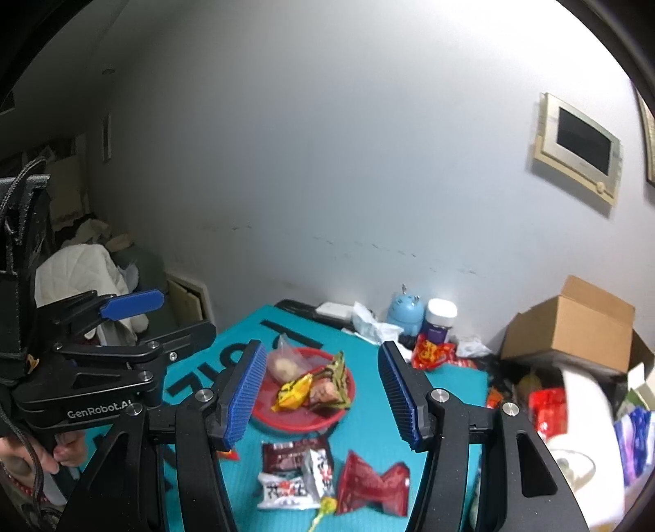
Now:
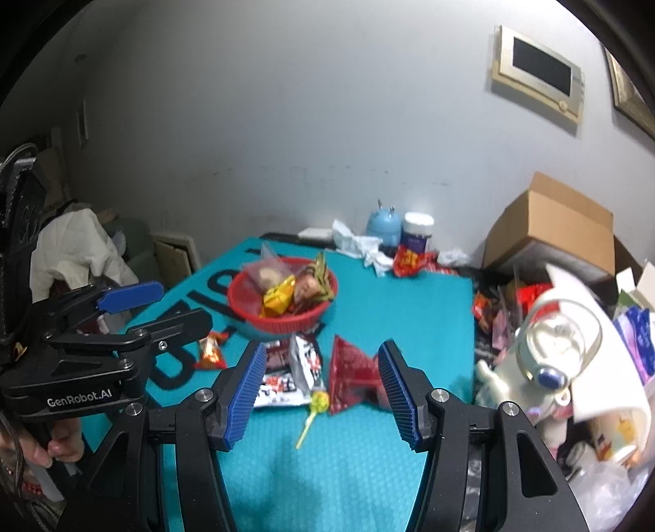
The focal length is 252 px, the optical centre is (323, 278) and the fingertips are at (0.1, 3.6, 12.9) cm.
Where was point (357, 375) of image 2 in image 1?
[366, 491]
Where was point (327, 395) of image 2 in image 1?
[335, 500]
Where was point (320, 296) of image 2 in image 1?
[337, 403]
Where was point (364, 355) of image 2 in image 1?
[375, 476]
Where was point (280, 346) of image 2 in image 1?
[293, 448]
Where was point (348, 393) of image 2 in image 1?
[356, 502]
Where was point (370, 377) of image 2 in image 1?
[378, 494]
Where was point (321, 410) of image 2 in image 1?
[329, 513]
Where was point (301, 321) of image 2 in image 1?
[316, 429]
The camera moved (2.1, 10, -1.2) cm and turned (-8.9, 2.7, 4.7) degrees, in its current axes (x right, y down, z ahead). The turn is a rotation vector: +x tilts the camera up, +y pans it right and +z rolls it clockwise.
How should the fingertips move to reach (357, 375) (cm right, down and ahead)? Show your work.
Match in image 1: (366, 491)
Lens distortion: too large to triangulate
Estimated depth ≈ 26.3 cm
Right of the camera ≈ 3.8 cm
Down from the camera ≈ 10.7 cm
From the fingertips = (right, down, depth) - fingertips = (3.8, 10.7, 26.3) - (0.1, 3.6, 12.9) = (3.7, 7.1, 13.4) cm
Would the fingertips close on that exact spot? no
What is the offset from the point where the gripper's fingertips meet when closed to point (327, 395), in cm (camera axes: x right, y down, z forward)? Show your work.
Match in image 1: (335, 500)
Lens distortion: too large to triangulate
Estimated depth ≈ 27.9 cm
Right of the camera ≈ 0.6 cm
Down from the camera ≈ 13.9 cm
From the fingertips = (right, down, depth) - fingertips = (0.6, 13.9, 27.9) - (0.1, 3.6, 12.9) = (0.5, 10.3, 15.0) cm
Would the fingertips close on that exact spot? no
